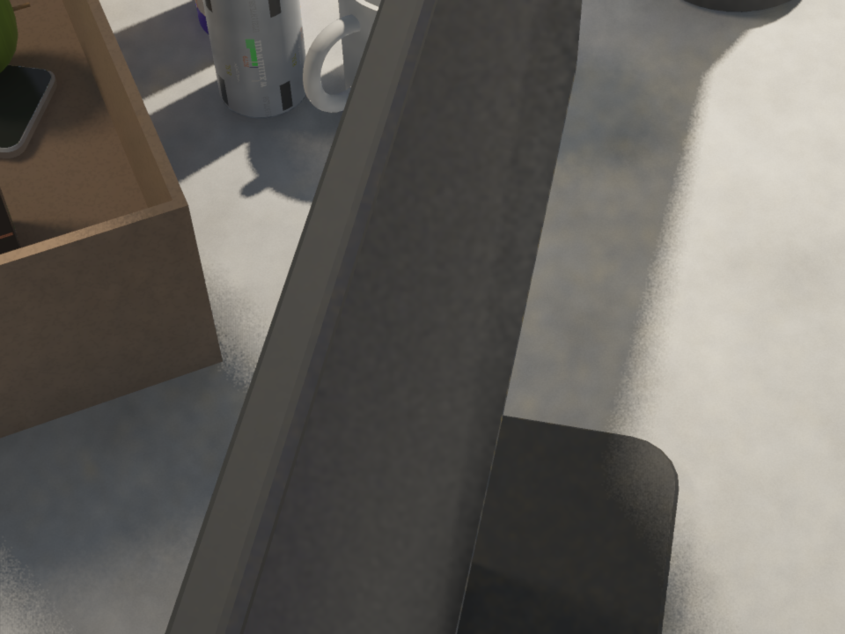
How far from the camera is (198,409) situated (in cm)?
73.3

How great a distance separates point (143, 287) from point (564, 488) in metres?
0.22

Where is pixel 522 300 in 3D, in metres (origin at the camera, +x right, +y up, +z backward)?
(0.042, 0.007, -0.621)

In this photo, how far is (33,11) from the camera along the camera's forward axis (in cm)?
91.4

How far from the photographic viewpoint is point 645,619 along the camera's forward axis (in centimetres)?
64.8

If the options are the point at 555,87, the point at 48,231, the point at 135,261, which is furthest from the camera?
the point at 48,231

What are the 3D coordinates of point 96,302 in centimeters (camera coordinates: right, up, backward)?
(-15.1, 0.7, -67.9)

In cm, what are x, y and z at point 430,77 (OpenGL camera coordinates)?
(0.2, 4.8, -29.4)

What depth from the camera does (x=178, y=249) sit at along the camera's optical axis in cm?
67.5

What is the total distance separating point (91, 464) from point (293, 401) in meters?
0.52

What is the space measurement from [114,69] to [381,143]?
493 mm

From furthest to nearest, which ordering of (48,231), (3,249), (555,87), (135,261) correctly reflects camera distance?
(48,231)
(3,249)
(135,261)
(555,87)

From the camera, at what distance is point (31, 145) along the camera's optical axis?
843 mm

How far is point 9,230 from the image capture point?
730mm

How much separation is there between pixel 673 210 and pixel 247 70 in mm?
250

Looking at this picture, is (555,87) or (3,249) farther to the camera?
(3,249)

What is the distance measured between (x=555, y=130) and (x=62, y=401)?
0.905 ft

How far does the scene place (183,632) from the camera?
197 millimetres

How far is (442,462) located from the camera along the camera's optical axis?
1.373 feet

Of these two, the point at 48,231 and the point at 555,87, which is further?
the point at 48,231

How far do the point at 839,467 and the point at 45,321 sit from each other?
1.254 feet

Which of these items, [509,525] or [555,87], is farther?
[509,525]

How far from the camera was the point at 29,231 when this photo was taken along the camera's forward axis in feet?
2.64
